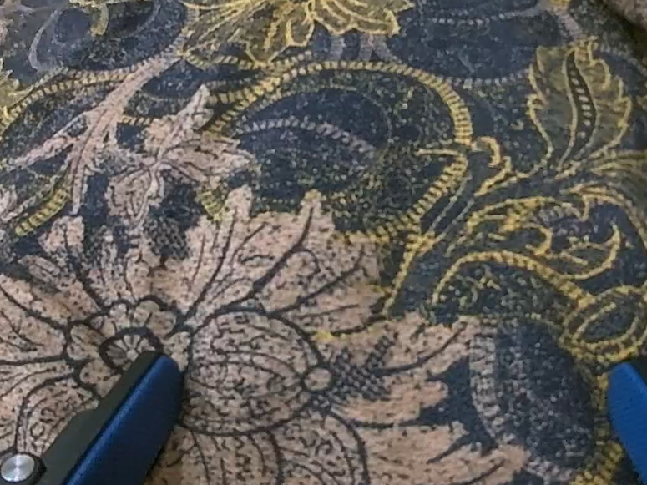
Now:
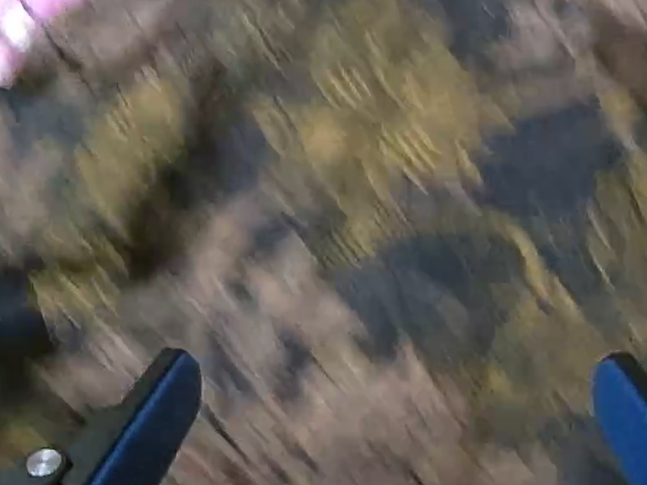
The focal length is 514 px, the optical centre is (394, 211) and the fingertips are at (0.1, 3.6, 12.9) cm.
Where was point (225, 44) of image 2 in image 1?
out of view
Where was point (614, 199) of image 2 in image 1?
[556, 68]
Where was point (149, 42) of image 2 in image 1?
out of view
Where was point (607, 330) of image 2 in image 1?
[549, 192]
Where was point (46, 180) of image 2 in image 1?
out of view
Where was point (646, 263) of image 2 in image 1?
[592, 130]
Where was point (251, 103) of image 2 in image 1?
out of view
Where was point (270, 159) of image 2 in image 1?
[188, 25]
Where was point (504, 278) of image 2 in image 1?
[431, 136]
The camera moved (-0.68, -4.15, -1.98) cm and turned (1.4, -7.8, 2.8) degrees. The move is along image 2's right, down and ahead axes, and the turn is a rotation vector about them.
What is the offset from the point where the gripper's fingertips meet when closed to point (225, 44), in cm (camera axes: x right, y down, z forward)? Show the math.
In image 1: out of view, so can't triangulate
Estimated depth ≈ 23.6 cm
Right of the camera ≈ -8.4 cm
Down from the camera ≈ -8.3 cm
From the fingertips = (right, down, depth) - fingertips = (-8.4, -8.3, 23.6) - (0.1, 3.6, 12.9) = (-8.5, -11.9, 10.7) cm
Between the fingers? no
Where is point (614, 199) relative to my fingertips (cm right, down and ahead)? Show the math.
In image 1: (556, 68)
Lens distortion: significant, but it mostly cancels in the depth
Corrected for the turn = (556, 68) rotated by (-1.4, 7.8, -2.8) degrees = (628, 64)
Disparity in y = 64 - 199 = -135 px
Pixels from centre = 64 - 211 = -147 px
Depth = (focal length * move down - pixels from centre * move ahead) / disparity = (514 * (-4.15) - (-147) * (-1.98)) / (-135) = (-2133.1 - 291.06) / (-135) = -2424.16 / (-135) = 18.0 cm
Right of the camera ≈ 8.2 cm
Down from the camera ≈ -0.4 cm
From the fingertips = (right, down, depth) - fingertips = (8.2, -0.4, 18.0) - (0.1, 3.6, 12.9) = (8.1, -4.0, 5.1) cm
Between the fingers? no
